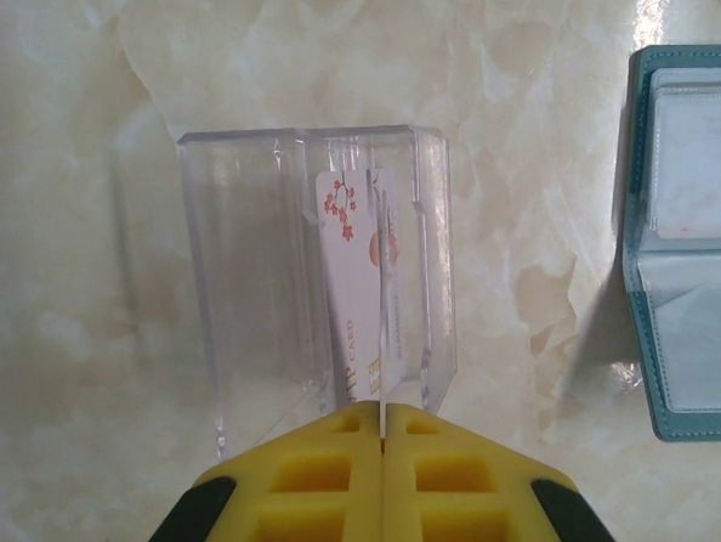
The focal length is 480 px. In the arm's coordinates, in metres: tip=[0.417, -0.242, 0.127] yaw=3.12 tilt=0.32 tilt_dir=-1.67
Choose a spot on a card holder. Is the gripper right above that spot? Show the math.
Card holder: pixel (704, 250)
Going straight down, the gripper lands at: (377, 301)
Gap right in the picture ~ 0.136 m
Gap up in the picture ~ 0.024 m
Picture right, in the arm's axes = (cos(yaw), sin(yaw)) = (cos(3.12), sin(3.12)) = (-1.000, 0.022)
Picture up, in the arm's axes = (-sin(yaw), cos(yaw)) = (-0.022, -1.000)
Move = gap right * picture right + gap up * picture up = 0.136 * (-1.000, 0.022) + 0.024 * (-0.022, -1.000) = (-0.137, -0.021) m
Target = tip + move = (0.417, -0.242) + (-0.137, -0.021) = (0.280, -0.263) m
Distance to move = sqrt((-0.137)**2 + (-0.021)**2) = 0.139 m
Lined up (within 0.02 m)? 0.139 >= 0.02, so no
